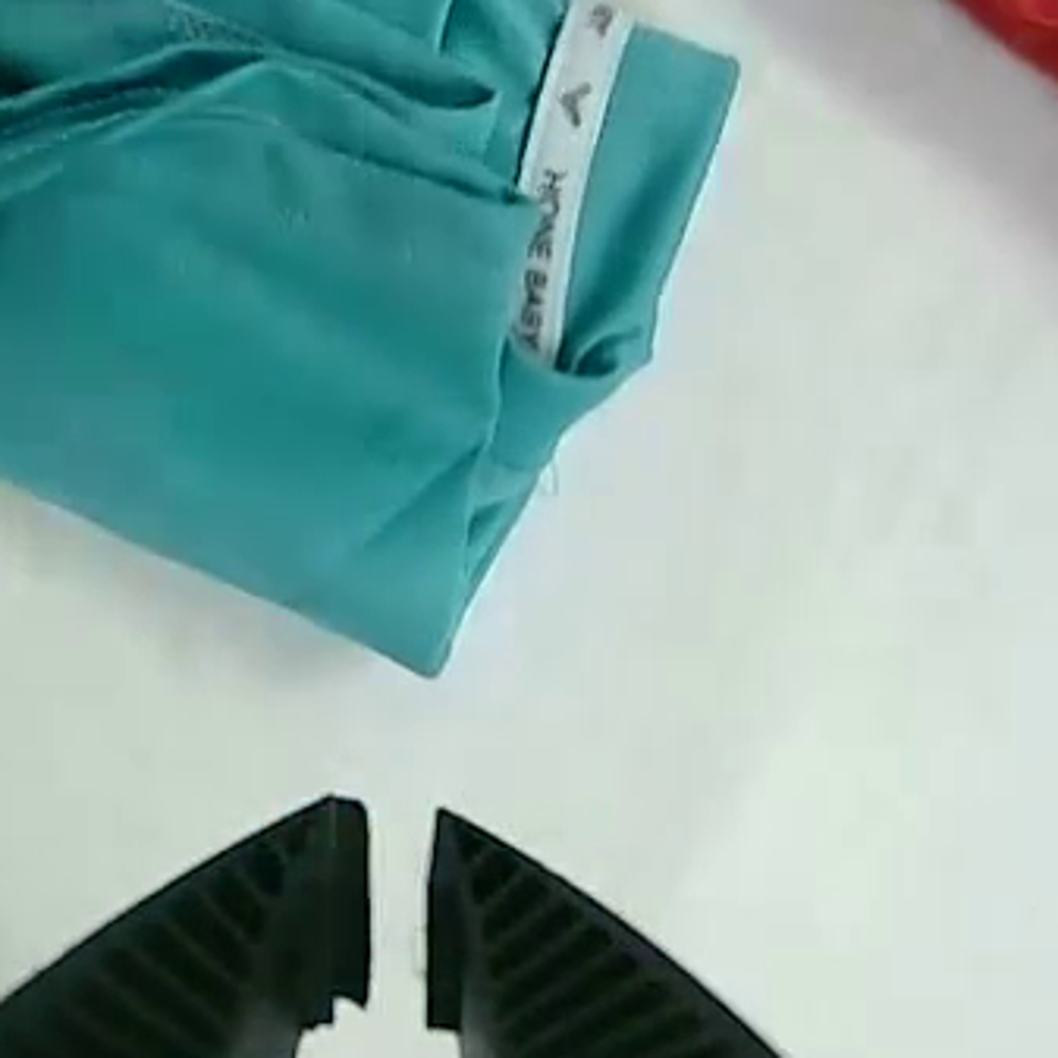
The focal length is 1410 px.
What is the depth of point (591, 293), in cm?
23.6
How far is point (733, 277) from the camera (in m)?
0.24
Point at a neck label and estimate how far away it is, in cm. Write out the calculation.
Location: (569, 130)
Edge pixels: (521, 343), (597, 3)
Size in the image = √((597 - 521)² + (343 - 3)²) = 348 px
True size ≈ 5.5 cm
Distance = focal length · true size / size in the image = 1410 · 5.5 / 348 = 22.3 cm
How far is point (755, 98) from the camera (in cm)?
23.7
